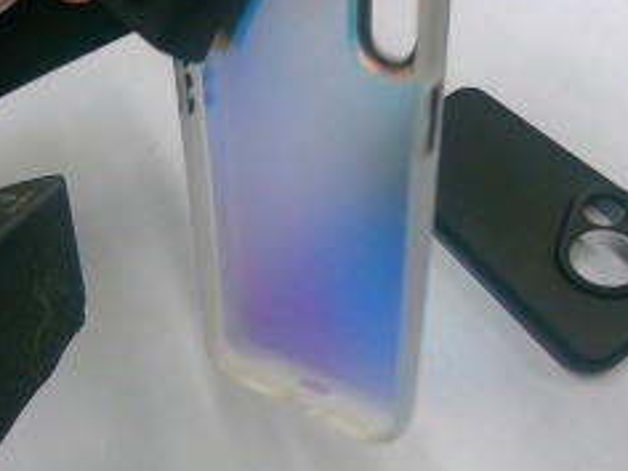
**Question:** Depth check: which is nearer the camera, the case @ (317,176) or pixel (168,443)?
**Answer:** The case @ (317,176).

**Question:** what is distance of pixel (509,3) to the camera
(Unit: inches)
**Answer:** 14.9 in.

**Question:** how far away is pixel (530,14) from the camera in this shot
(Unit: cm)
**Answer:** 36.6 cm.

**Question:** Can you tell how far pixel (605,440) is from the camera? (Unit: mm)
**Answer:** 209 mm.

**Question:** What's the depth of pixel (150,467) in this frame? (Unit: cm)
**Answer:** 24.6 cm.

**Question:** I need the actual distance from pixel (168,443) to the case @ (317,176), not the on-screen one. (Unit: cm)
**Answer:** 15.6 cm.

